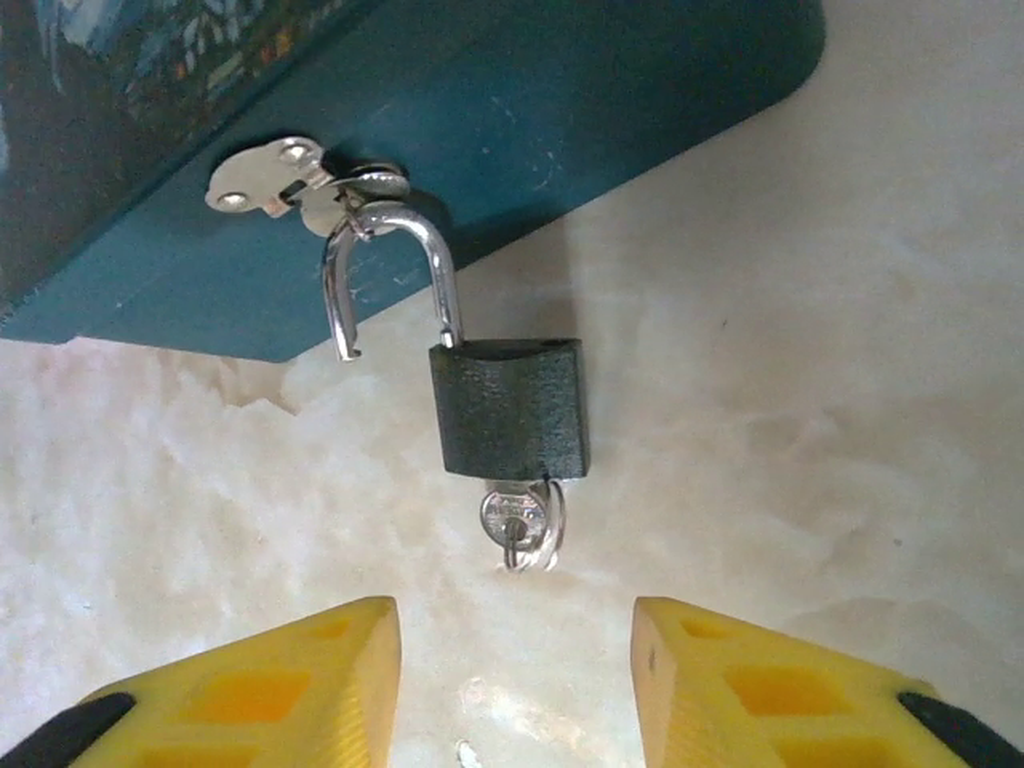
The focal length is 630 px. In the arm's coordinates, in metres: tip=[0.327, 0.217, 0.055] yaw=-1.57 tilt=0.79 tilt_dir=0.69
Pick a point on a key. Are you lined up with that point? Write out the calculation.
Key: at (520, 525)
Going straight down, the gripper lands at: (630, 584)
Error right in the image ≈ -0.021 m
Error up in the image ≈ 0.012 m
Image right, in the arm's axes = (cos(yaw), sin(yaw)) = (cos(-1.57), sin(-1.57)) = (0.001, -1.000)
Image up, in the arm's axes = (-sin(yaw), cos(yaw)) = (1.000, 0.001)
Move = error right × image right + error up × image up = -0.021 × (0.001, -1.000) + 0.012 × (1.000, 0.001) = (0.012, 0.021) m
New position = tip + move = (0.327, 0.217) + (0.012, 0.021) = (0.339, 0.238) m
Distance to move = √(0.012² + 0.021²) = 0.024 m
Lined up (within 0.02 m)? 0.024 ≥ 0.02, so no
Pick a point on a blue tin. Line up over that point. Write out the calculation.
Blue tin: at (640, 112)
Going straight down, the gripper lands at: (630, 584)
Error right in the image ≈ 0.014 m
Error up in the image ≈ 0.089 m
Image right, in the arm's axes = (cos(yaw), sin(yaw)) = (cos(-1.57), sin(-1.57)) = (0.001, -1.000)
Image up, in the arm's axes = (-sin(yaw), cos(yaw)) = (1.000, 0.001)
Move = error right × image right + error up × image up = 0.014 × (0.001, -1.000) + 0.089 × (1.000, 0.001) = (0.089, -0.014) m
New position = tip + move = (0.327, 0.217) + (0.089, -0.014) = (0.416, 0.203) m
Distance to move = √(0.089² + (-0.014)²) = 0.090 m
Lined up to begin with (within 0.02 m)? 0.090 ≥ 0.02, so no
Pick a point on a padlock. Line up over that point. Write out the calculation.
Padlock: at (509, 408)
Going straight down, the gripper lands at: (630, 584)
Error right in the image ≈ -0.016 m
Error up in the image ≈ 0.036 m
Image right, in the arm's axes = (cos(yaw), sin(yaw)) = (cos(-1.57), sin(-1.57)) = (0.001, -1.000)
Image up, in the arm's axes = (-sin(yaw), cos(yaw)) = (1.000, 0.001)
Move = error right × image right + error up × image up = -0.016 × (0.001, -1.000) + 0.036 × (1.000, 0.001) = (0.036, 0.016) m
New position = tip + move = (0.327, 0.217) + (0.036, 0.016) = (0.363, 0.233) m
Distance to move = √(0.036² + 0.016²) = 0.039 m
Lined up to begin with (within 0.02 m)? 0.039 ≥ 0.02, so no
